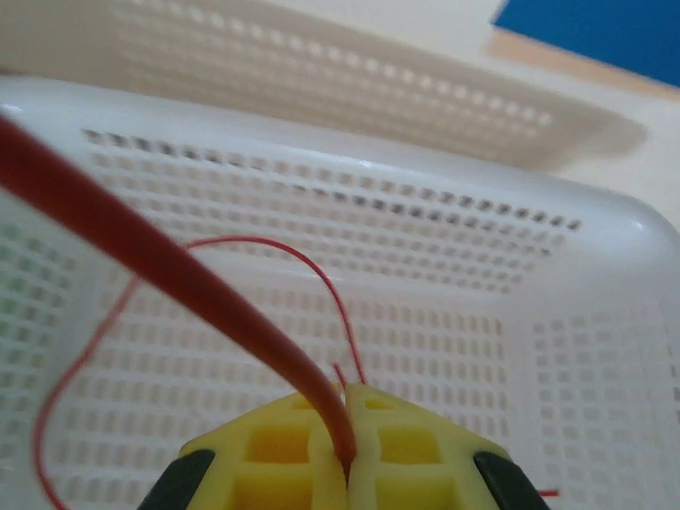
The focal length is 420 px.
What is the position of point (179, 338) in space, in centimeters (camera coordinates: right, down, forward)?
(-9.1, 4.8, 23.8)

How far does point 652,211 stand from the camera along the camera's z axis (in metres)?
0.212

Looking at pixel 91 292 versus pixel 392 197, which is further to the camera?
pixel 91 292

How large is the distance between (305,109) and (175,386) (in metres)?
0.193

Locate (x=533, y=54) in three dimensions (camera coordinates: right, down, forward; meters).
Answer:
(0.103, -0.105, 0.218)

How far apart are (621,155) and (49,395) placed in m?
0.368

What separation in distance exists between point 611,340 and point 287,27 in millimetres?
247

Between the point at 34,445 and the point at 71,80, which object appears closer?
the point at 34,445

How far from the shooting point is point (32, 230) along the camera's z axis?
7.65 inches

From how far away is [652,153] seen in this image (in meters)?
0.267

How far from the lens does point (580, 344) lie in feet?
0.792

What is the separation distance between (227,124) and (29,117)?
3.18 inches

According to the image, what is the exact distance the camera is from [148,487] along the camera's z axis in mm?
209

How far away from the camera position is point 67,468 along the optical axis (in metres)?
0.205

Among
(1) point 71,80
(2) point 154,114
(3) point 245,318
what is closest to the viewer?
(3) point 245,318

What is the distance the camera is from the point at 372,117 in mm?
282

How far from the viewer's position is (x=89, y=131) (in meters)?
0.181

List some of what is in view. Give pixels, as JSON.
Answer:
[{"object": "red cable", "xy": [203, 288]}]
